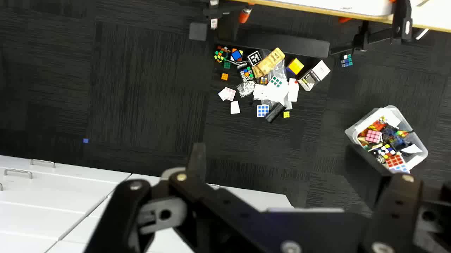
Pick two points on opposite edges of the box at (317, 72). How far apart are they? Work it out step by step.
True span ≈ 16.6 cm
Edge pixels: (302, 86), (326, 65)
Apparent span = √((326 − 302)² + (86 − 65)²) = 32 px
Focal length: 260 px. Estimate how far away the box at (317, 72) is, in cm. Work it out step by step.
Distance from the camera = focal length × true span ÷ apparent span = 260 × 16.6 ÷ 32 = 134.9 cm
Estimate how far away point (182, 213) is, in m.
0.116
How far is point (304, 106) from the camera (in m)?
1.500
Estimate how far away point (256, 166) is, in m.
1.538
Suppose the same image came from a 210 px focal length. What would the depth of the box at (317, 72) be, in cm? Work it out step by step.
Distance from the camera = focal length × true span ÷ apparent span = 210 × 16.6 ÷ 32 = 108.9 cm
